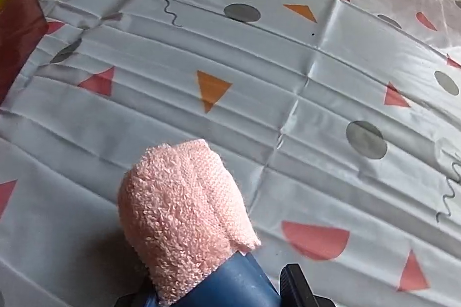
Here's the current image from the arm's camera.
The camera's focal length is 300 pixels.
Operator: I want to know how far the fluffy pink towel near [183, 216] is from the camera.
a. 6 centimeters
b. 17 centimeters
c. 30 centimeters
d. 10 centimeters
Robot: d.
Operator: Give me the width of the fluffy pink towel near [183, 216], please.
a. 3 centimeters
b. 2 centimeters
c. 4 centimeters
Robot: c.
